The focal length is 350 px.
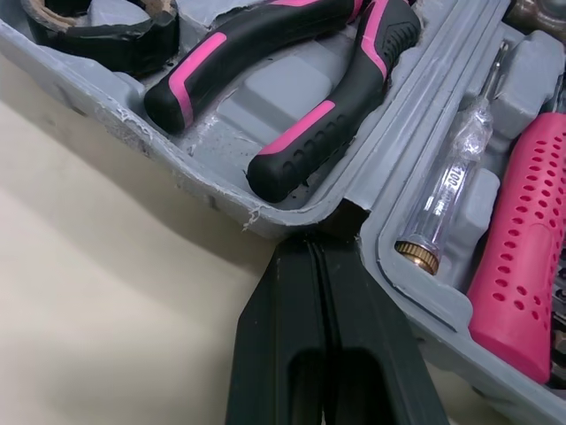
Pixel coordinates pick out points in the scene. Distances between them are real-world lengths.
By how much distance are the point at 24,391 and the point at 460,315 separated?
9.8 cm

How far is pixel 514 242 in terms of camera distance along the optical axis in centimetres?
9.8

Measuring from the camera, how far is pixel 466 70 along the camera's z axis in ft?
0.410

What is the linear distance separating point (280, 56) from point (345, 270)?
85mm

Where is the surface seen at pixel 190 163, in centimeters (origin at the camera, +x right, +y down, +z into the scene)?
(-2.1, -1.1, 7.8)

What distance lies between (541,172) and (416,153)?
0.051m

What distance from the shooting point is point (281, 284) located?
0.065 meters

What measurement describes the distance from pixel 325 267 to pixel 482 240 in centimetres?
6.3

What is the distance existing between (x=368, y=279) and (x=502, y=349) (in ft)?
0.135

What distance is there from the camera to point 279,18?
0.113m

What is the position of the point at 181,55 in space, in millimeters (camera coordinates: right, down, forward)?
(-33, -51, 113)

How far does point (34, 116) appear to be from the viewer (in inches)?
4.05

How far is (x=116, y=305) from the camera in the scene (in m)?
0.087

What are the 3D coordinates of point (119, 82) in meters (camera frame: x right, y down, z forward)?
(-0.041, -0.032, 0.087)

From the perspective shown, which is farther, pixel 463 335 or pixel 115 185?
pixel 115 185

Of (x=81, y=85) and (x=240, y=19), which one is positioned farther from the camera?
(x=240, y=19)

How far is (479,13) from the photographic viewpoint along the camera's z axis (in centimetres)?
14.9

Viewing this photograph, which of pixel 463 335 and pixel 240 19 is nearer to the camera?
pixel 463 335

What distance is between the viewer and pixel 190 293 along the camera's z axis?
9.2 centimetres

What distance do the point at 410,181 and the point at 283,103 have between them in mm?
46

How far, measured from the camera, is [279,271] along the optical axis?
68 millimetres
